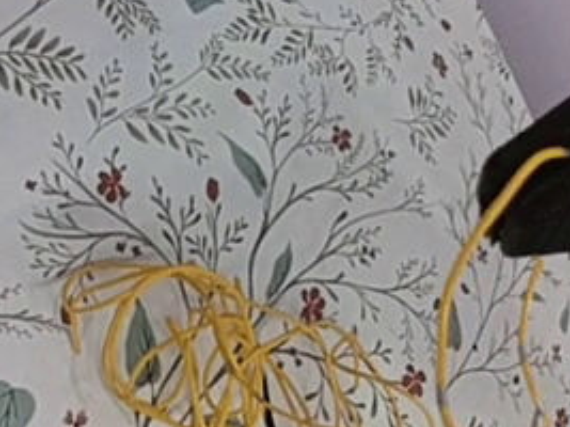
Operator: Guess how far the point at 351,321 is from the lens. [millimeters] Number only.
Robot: 332
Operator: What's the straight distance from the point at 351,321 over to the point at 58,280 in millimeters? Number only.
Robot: 145
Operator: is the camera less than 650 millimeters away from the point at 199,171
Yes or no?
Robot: yes
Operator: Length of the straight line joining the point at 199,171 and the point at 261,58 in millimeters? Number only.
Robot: 74
